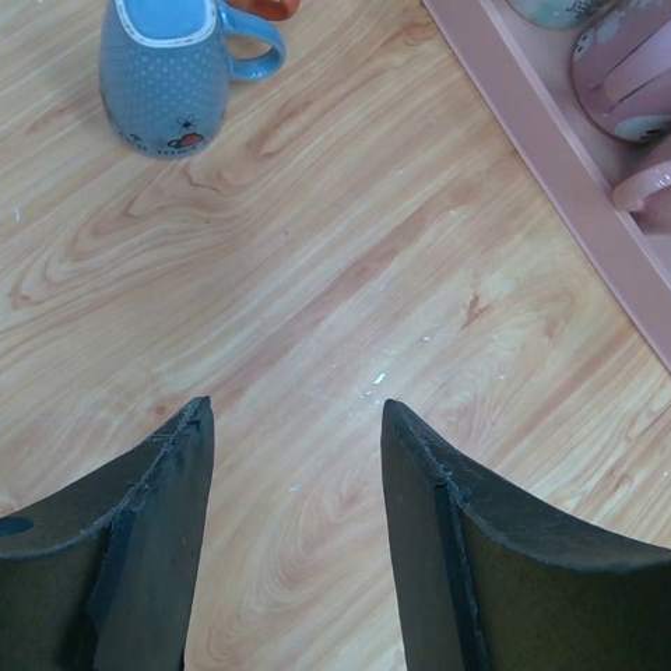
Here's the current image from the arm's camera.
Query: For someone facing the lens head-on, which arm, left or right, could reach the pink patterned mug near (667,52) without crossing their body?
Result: Left
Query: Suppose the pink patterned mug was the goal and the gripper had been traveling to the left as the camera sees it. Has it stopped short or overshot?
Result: Overshot
